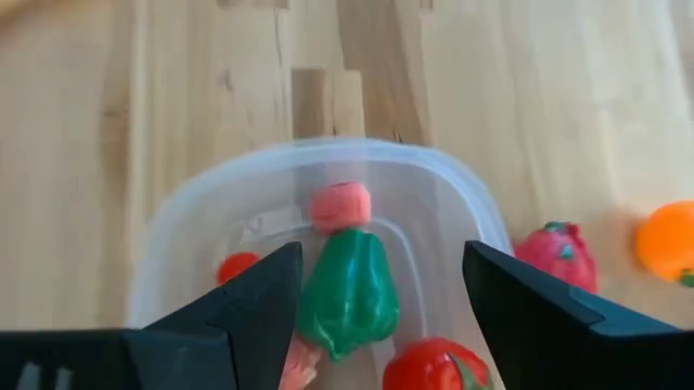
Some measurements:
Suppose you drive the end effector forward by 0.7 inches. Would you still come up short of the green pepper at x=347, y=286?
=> Yes.
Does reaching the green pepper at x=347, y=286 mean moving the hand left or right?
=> left
